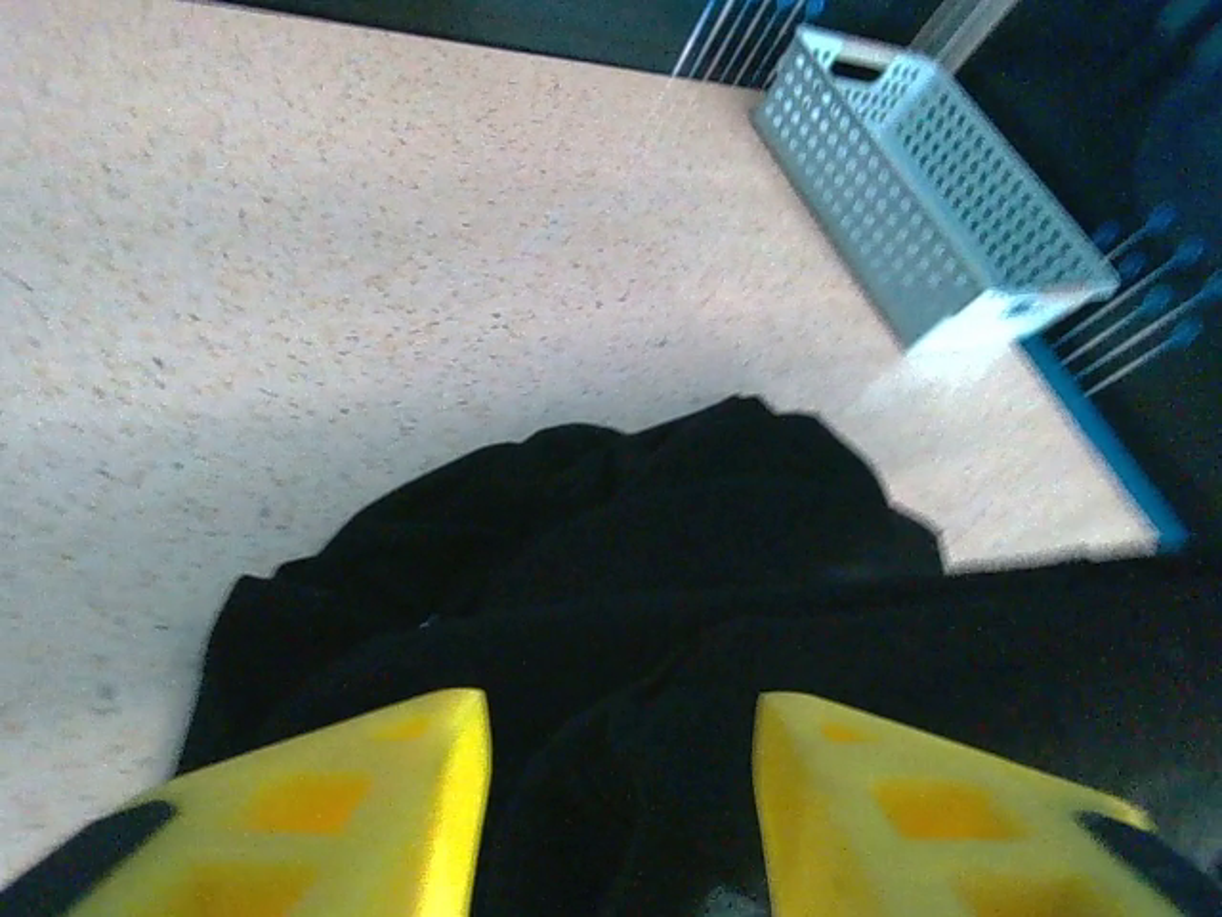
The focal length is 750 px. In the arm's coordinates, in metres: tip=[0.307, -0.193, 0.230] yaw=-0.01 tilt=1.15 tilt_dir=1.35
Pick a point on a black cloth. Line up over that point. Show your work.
Black cloth: at (631, 554)
Spot straight below the gripper: (345, 891)
Error right in the picture ≈ 0.077 m
Error up in the picture ≈ 0.118 m
Picture right, in the arm's axes = (cos(yaw), sin(yaw)) = (cos(-0.01), sin(-0.01)) = (1.000, -0.010)
Picture up, in the arm's axes = (-sin(yaw), cos(yaw)) = (0.010, 1.000)
Move = error right * picture right + error up * picture up = 0.077 * (1.000, -0.010) + 0.118 * (0.010, 1.000) = (0.078, 0.117) m
New position = tip + move = (0.307, -0.193) + (0.078, 0.117) = (0.385, -0.076) m
Length of the move = sqrt(0.078^2 + 0.117^2) = 0.141 m
Lined up before moving (within 0.02 m)? 0.141 >= 0.02, so no
